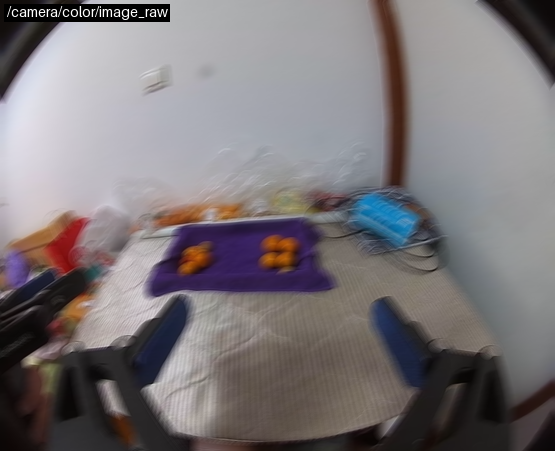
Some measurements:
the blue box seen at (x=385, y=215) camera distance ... 18.3 inches
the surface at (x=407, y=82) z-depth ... 18.7 inches
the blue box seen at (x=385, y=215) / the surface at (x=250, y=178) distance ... 16.0 inches
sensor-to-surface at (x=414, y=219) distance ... 17.6 inches
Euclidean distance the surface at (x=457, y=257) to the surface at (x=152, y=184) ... 34.1 inches
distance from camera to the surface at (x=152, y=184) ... 20.6 inches
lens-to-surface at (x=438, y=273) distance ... 15.2 inches
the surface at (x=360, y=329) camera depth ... 12.4 inches
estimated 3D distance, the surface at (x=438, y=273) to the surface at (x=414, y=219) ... 5.6 inches
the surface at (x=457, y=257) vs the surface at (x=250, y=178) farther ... The surface at (x=250, y=178)
